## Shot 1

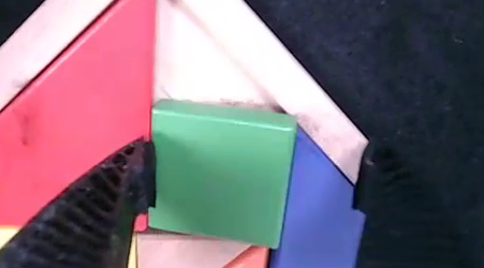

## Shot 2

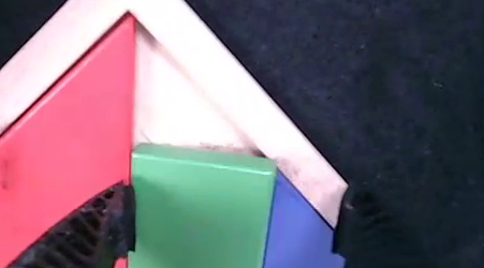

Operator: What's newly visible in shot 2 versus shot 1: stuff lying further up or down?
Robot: Up.
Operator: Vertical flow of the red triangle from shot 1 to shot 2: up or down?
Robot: Down.
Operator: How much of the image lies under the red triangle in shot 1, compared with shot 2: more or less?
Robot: More.
